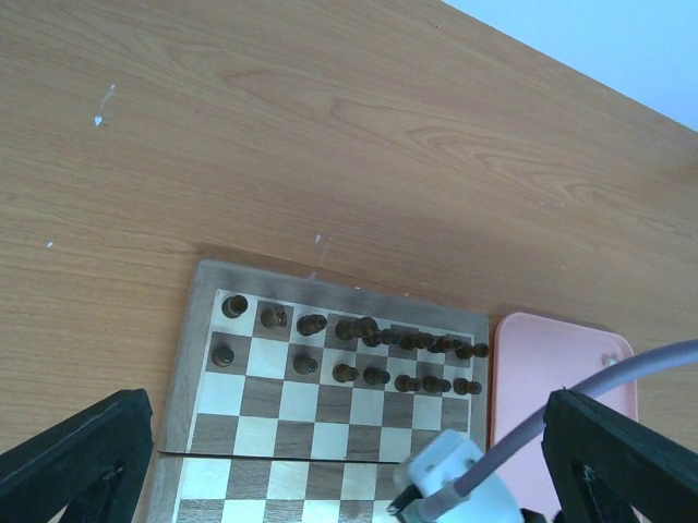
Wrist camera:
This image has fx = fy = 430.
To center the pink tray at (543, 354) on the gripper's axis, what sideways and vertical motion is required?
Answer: Right by 22.1 centimeters and down by 22.3 centimeters.
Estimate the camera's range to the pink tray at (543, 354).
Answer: Around 47.8 centimeters.
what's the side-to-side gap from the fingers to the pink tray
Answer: Right by 22.1 centimeters.
